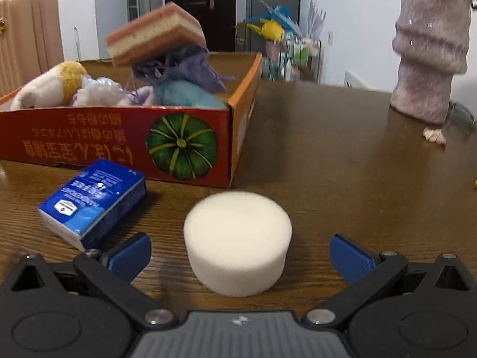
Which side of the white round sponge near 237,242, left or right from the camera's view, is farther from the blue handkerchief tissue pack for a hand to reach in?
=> Right
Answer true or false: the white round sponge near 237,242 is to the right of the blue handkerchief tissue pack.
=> True
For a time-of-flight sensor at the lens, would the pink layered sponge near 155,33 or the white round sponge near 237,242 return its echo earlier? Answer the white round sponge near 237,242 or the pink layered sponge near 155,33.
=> The white round sponge
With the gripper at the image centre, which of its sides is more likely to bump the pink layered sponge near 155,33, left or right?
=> Left
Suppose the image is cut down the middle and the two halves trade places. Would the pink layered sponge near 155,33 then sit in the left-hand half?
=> No
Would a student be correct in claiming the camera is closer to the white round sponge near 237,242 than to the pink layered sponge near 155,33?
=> Yes
